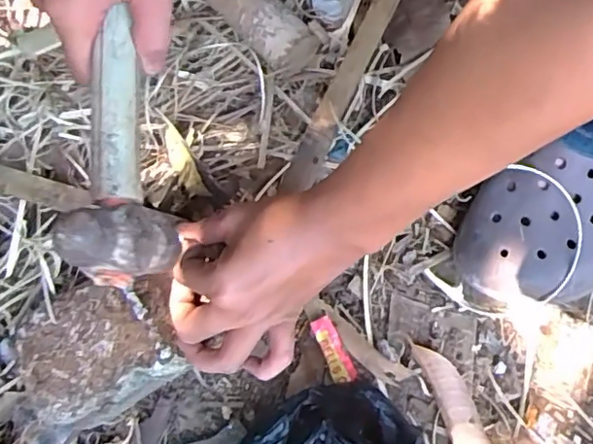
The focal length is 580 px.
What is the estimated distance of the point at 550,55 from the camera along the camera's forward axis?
23.1 centimetres

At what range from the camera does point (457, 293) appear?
44.0cm

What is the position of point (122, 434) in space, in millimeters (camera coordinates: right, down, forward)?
(-132, 162, 460)

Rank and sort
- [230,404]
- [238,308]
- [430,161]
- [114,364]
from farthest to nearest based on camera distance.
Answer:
[230,404] > [114,364] > [238,308] > [430,161]

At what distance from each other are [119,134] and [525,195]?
10.95 inches

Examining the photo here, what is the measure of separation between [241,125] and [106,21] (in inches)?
7.86

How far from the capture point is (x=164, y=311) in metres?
0.416

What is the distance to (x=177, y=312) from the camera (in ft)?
1.318

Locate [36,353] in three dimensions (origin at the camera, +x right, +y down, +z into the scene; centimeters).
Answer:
(-17.8, 8.9, 41.3)

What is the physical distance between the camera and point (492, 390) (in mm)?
434

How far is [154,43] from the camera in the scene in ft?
1.038

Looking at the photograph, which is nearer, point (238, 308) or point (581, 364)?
point (238, 308)

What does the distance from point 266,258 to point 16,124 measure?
27.9 centimetres

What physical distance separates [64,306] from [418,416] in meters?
0.268

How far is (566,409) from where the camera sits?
16.66 inches

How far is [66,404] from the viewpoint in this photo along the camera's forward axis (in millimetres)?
403

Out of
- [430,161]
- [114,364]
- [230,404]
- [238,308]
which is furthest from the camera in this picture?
[230,404]

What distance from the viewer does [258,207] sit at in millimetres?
373

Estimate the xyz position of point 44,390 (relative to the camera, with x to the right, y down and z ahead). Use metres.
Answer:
(-0.169, 0.112, 0.406)

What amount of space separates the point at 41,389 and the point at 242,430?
14.8 cm

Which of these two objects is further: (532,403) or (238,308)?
(532,403)

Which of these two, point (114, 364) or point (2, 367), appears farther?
point (2, 367)

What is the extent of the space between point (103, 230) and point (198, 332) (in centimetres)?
13.6
